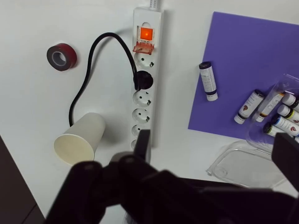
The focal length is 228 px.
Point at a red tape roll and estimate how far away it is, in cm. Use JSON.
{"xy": [61, 57], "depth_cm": 46.9}
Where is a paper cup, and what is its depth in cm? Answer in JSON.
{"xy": [78, 140], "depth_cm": 45.9}
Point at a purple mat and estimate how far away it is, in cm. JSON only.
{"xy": [250, 50], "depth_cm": 43.1}
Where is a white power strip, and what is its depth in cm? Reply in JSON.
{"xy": [147, 102], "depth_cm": 48.8}
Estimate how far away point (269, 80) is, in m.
0.456
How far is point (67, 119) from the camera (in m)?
0.571
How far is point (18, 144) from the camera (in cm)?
63.7
